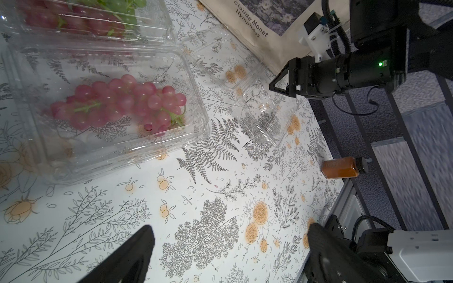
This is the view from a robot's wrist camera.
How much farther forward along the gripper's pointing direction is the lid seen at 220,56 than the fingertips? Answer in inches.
13.6
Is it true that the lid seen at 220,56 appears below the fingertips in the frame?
no
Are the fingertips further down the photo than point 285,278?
no
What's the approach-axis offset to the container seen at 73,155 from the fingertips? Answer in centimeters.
9.5
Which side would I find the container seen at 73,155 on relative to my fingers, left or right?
left
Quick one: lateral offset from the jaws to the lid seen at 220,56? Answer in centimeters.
left by 1.8
